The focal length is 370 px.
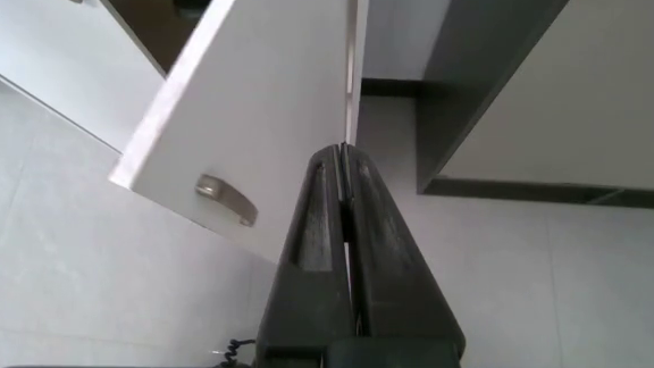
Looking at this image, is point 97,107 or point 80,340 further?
point 80,340

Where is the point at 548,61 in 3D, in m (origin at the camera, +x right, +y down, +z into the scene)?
(0.276, -0.152, 0.471)

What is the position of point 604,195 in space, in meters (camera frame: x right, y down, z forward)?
(0.703, 0.030, 0.972)

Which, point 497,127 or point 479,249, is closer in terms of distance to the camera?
point 497,127

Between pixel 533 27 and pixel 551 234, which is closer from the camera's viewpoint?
pixel 533 27

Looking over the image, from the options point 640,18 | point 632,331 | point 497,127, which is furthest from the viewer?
point 632,331

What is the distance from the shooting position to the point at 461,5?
68.6 centimetres

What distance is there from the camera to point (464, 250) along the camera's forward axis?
1.021m

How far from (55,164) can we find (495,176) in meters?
1.265

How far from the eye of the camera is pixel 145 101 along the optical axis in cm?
63.3

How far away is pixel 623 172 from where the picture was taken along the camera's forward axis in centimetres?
80.7

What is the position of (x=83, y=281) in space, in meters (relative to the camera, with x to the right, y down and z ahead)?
(-0.695, 0.277, 1.039)

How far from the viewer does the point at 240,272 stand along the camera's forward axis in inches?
40.43

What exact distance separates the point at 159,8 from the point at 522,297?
1029 mm

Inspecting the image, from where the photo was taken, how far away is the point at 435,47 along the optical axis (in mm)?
885

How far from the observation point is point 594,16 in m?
0.399

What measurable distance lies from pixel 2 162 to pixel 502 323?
1.547 metres

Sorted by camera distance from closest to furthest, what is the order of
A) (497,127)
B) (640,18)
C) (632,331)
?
(640,18) < (497,127) < (632,331)

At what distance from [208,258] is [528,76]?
881 mm

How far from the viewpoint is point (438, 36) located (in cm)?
86.3

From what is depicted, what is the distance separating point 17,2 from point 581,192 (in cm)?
116.6

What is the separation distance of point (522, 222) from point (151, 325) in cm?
104.3

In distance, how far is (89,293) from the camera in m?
1.030
